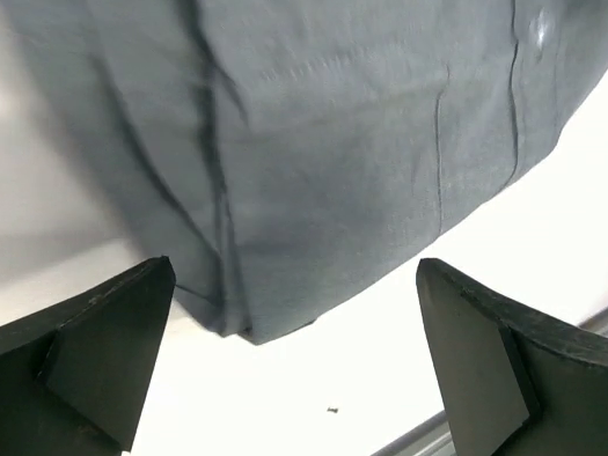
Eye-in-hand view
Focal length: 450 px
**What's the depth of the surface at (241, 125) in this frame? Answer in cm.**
Roughly 15.8 cm.

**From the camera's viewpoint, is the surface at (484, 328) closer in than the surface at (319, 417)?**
Yes.

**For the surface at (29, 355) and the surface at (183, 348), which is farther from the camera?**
The surface at (183, 348).

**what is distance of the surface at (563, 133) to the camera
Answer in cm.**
Roughly 30.8 cm.

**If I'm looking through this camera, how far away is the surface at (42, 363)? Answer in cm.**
Roughly 8.1 cm.

